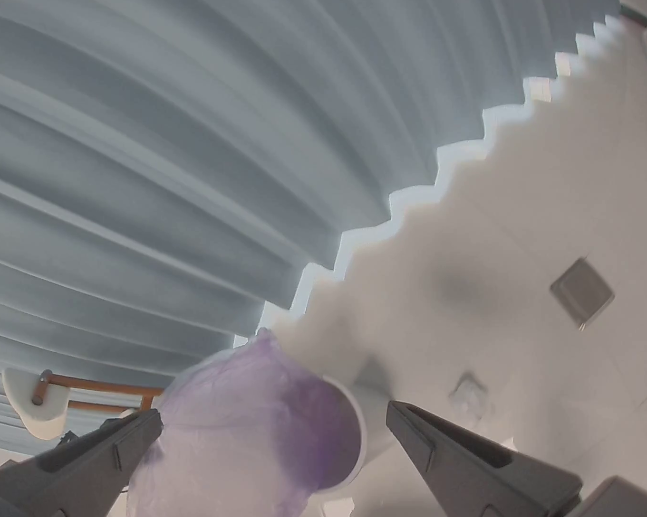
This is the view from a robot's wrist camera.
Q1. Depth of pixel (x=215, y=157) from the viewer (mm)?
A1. Roughly 449 mm from the viewpoint.

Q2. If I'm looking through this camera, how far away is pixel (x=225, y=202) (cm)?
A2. It's roughly 50.2 cm from the lens.

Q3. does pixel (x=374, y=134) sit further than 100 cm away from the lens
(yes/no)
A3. no

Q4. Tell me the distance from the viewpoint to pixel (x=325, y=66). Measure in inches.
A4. Somewhere near 16.2 in.

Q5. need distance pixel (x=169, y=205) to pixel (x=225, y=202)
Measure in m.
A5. 0.134 m or so.

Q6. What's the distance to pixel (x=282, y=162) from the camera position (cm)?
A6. 53.4 cm, roughly.

